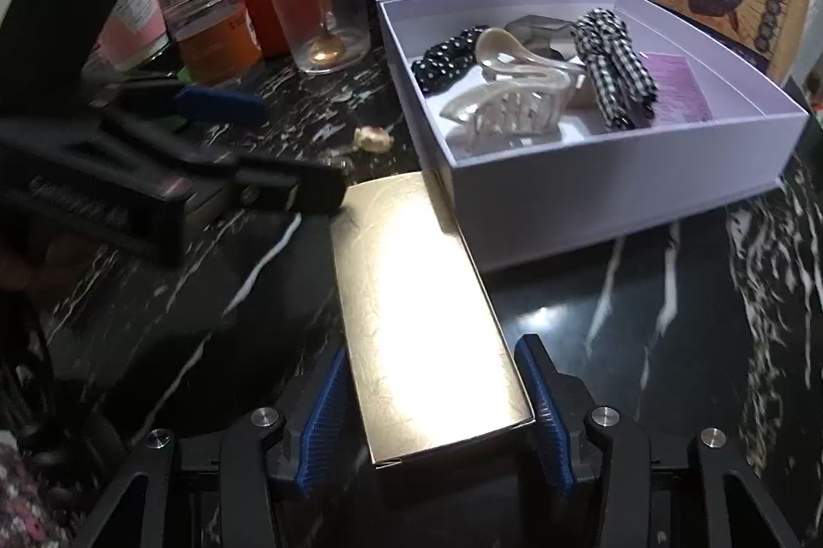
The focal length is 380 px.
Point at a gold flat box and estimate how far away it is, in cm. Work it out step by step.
Position in the image: (419, 308)
Edge pixels: (344, 332), (485, 293)
Size in pixels = √((485 − 344)² + (332 − 293)²) = 146 px
Actual size ≈ 4.2 cm
Depth = focal length × actual size ÷ size in pixels = 380 × 4.2 ÷ 146 = 10.9 cm
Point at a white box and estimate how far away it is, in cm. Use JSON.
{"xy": [617, 184], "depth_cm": 13.7}
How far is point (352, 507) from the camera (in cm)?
10.5
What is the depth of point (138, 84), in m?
0.125
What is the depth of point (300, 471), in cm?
6.3
